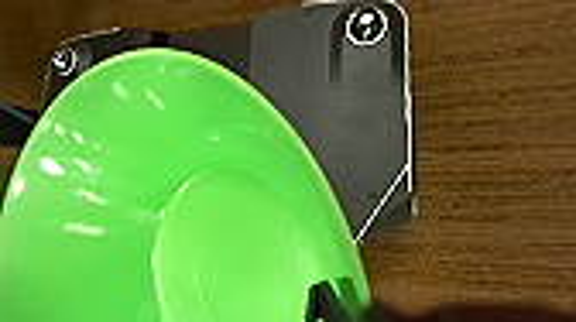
Which sits in front relative to the camera, point (409, 155) or the green bowl at (173, 196)?
Answer: That's the green bowl at (173, 196).
Which sits in front relative to the camera, point (471, 128) or point (135, 196)?
Answer: That's point (135, 196).
Which sits in front relative to the camera, point (32, 214) or point (492, 183)?
Answer: That's point (32, 214).
Which sits in front relative to the camera, point (296, 241) or point (502, 142)?
Answer: That's point (296, 241).
For the log: distance between the green bowl at (173, 196) and point (502, 142)?
Answer: Looks like 65 centimetres.
